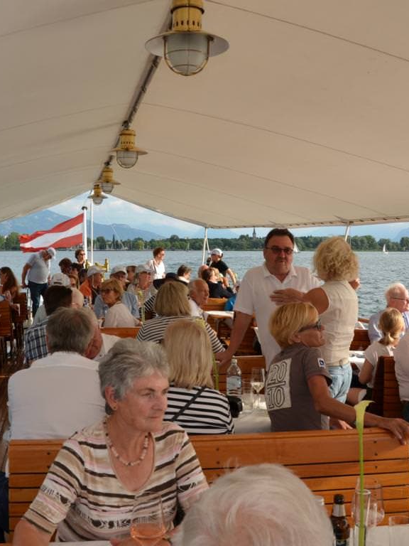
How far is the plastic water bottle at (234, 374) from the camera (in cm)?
376.0
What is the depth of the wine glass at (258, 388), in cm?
373.0
